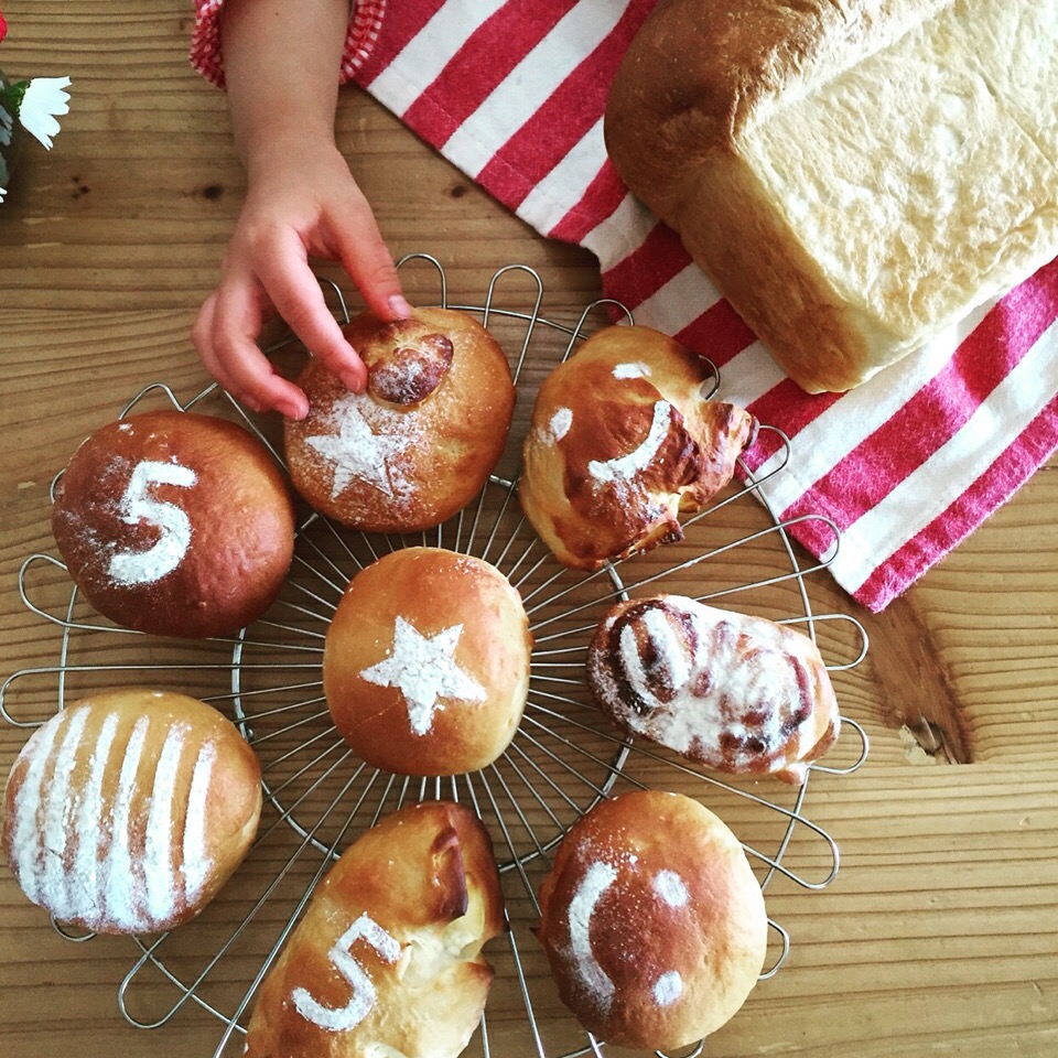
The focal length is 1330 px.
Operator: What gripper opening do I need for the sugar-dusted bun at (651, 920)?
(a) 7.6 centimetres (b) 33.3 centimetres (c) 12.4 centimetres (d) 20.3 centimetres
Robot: (a)
